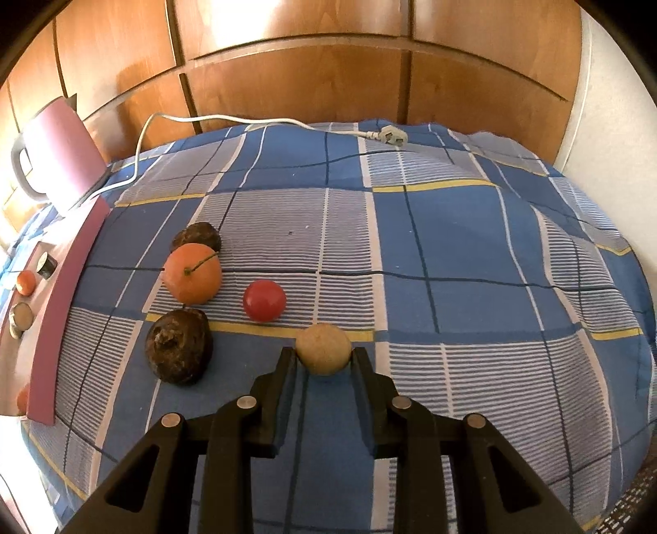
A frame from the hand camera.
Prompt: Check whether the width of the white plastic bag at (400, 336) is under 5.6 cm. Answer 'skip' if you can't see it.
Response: skip

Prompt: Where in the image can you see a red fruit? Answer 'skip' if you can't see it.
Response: (264, 300)

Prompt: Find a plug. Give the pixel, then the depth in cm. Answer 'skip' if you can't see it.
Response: (392, 134), 27.4 cm

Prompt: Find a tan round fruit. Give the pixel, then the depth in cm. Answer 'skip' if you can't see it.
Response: (323, 347), 11.2 cm

